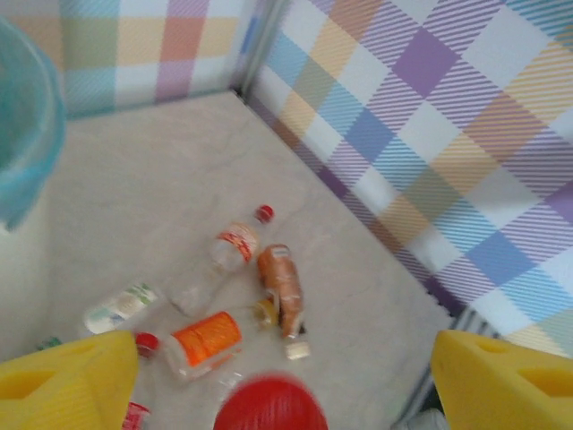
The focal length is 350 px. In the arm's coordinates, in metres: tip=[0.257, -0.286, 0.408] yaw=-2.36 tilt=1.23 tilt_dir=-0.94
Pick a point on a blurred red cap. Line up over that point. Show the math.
Blurred red cap: at (269, 410)
Spot straight below the gripper: below the image
Gap right in the image ≈ -0.001 m
Gap up in the image ≈ -0.013 m (as if seen from straight overhead; perspective puts the point's pixel above the landing spot)
Image right, in the arm's axes = (cos(yaw), sin(yaw)) = (cos(-2.36), sin(-2.36)) = (-0.710, -0.704)
Image up, in the arm's axes = (-sin(yaw), cos(yaw)) = (0.704, -0.710)
Move = gap right × image right + gap up × image up = -0.001 × (-0.710, -0.704) + (-0.013) × (0.704, -0.710) = (-0.008, 0.010) m
Target = tip + move = (0.257, -0.286) + (-0.008, 0.010) = (0.249, -0.276) m
Length of the move = √((-0.008)² + 0.010²) = 0.013 m
Lined up before moving (within 0.02 m)? 0.013 < 0.02, so yes
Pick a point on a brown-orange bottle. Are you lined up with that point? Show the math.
Brown-orange bottle: at (282, 285)
Spot straight below the gripper: below the image
Gap right in the image ≈ 0.141 m
Gap up in the image ≈ 0.237 m
Image right, in the arm's axes = (cos(yaw), sin(yaw)) = (cos(-2.36), sin(-2.36)) = (-0.710, -0.704)
Image up, in the arm's axes = (-sin(yaw), cos(yaw)) = (0.704, -0.710)
Move = gap right × image right + gap up × image up = 0.141 × (-0.710, -0.704) + 0.237 × (0.704, -0.710) = (0.067, -0.268) m
Target = tip + move = (0.257, -0.286) + (0.067, -0.268) = (0.324, -0.554) m
Length of the move = √(0.067² + (-0.268)²) = 0.276 m
Lined up (within 0.02 m)? 0.276 ≥ 0.02, so no
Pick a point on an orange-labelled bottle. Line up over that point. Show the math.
Orange-labelled bottle: at (206, 339)
Spot straight below the gripper: below the image
Gap right in the image ≈ 0.041 m
Gap up in the image ≈ 0.138 m
Image right, in the arm's axes = (cos(yaw), sin(yaw)) = (cos(-2.36), sin(-2.36)) = (-0.710, -0.704)
Image up, in the arm's axes = (-sin(yaw), cos(yaw)) = (0.704, -0.710)
Move = gap right × image right + gap up × image up = 0.041 × (-0.710, -0.704) + 0.138 × (0.704, -0.710) = (0.068, -0.127) m
Target = tip + move = (0.257, -0.286) + (0.068, -0.127) = (0.325, -0.413) m
Length of the move = √(0.068² + (-0.127)²) = 0.144 m
Lined up before moving (within 0.02 m)? 0.144 ≥ 0.02, so no
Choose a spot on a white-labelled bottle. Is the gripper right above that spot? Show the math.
White-labelled bottle: at (116, 309)
Spot straight below the gripper: below the image
Gap right in the image ≈ -0.064 m
Gap up in the image ≈ 0.154 m
Image right, in the arm's axes = (cos(yaw), sin(yaw)) = (cos(-2.36), sin(-2.36)) = (-0.710, -0.704)
Image up, in the arm's axes = (-sin(yaw), cos(yaw)) = (0.704, -0.710)
Move = gap right × image right + gap up × image up = -0.064 × (-0.710, -0.704) + 0.154 × (0.704, -0.710) = (0.154, -0.064) m
Target = tip + move = (0.257, -0.286) + (0.154, -0.064) = (0.411, -0.350) m
Length of the move = √(0.154² + (-0.064)²) = 0.167 m
Lined up (within 0.02 m)? 0.167 ≥ 0.02, so no
